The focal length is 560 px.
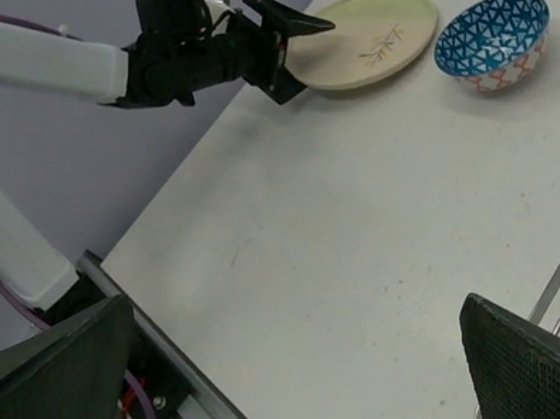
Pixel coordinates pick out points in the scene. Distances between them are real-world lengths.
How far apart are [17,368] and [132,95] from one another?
551 millimetres

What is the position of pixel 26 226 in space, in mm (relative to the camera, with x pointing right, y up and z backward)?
(-247, -17, -550)

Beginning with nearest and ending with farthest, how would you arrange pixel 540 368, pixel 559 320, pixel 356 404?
pixel 540 368 < pixel 559 320 < pixel 356 404

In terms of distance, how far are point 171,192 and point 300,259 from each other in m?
0.321

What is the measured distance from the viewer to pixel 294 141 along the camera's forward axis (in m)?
0.744

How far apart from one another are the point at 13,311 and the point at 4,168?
228 millimetres

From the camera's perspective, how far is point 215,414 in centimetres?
55.3

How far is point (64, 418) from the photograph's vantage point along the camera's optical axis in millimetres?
105

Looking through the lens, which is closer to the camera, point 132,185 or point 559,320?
point 559,320

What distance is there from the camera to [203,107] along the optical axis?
942 millimetres

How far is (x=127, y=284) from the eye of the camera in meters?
0.785

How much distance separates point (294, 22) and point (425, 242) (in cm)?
32.2

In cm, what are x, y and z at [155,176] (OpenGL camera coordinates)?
(-20.5, 5.4, -93.3)

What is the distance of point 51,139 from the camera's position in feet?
2.692

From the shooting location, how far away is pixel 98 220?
901 millimetres

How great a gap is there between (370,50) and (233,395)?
47.0 centimetres

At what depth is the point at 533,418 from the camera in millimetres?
98

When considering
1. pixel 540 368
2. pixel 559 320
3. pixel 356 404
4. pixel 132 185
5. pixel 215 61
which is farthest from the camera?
pixel 132 185

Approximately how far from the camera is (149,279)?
0.760 meters

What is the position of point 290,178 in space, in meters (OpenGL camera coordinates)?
(0.014, 0.039, -0.703)

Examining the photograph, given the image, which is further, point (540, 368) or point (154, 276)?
point (154, 276)

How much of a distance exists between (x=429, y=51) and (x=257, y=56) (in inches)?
8.36

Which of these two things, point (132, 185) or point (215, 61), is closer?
point (215, 61)
